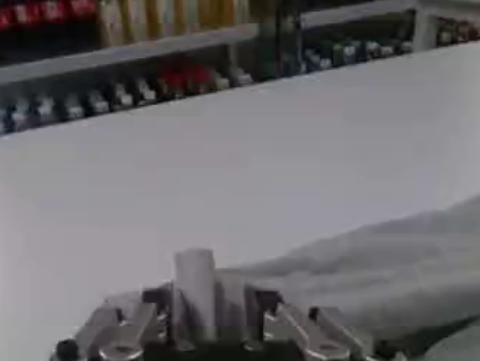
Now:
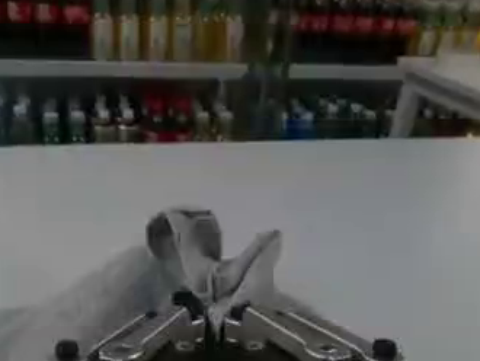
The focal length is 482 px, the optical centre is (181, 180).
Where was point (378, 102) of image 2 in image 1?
[393, 37]
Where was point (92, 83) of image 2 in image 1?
[109, 72]
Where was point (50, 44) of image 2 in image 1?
[62, 40]
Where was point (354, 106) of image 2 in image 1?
[369, 46]
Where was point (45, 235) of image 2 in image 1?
[131, 183]
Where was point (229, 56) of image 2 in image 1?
[237, 18]
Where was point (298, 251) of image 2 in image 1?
[375, 153]
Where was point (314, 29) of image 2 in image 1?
out of view
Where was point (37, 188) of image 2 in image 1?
[106, 150]
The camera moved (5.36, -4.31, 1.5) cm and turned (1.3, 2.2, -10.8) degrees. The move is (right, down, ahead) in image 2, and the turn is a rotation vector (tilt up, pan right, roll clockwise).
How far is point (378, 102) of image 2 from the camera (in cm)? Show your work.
Match in image 1: (393, 37)
Lens distortion: small
Corrected for the turn = (393, 37) rotated by (-1.3, -2.2, 10.8) degrees = (392, 91)
Parallax in x = 392 - 378 = 14 px
Pixels from centre = 392 - 181 = 211 px
Depth = (focal length * move right - pixels from centre * move ahead) / parallax = (482 * 5.36 - 211 * 1.5) / 14 = (2583.52 - 316.5) / 14 = 2267.02 / 14 = 161.9 cm
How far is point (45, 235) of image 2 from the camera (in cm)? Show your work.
Match in image 1: (131, 183)
Lens distortion: small
Corrected for the turn = (131, 183) rotated by (-1.3, -2.2, 10.8) degrees = (112, 183)
Parallax in x = 112 - 45 = 67 px
Pixels from centre = 112 - 181 = -69 px
Depth = (focal length * move right - pixels from centre * move ahead) / parallax = (482 * 5.36 - (-69) * 1.5) / 67 = (2583.52 - (-103.5)) / 67 = 2687.02 / 67 = 40.1 cm
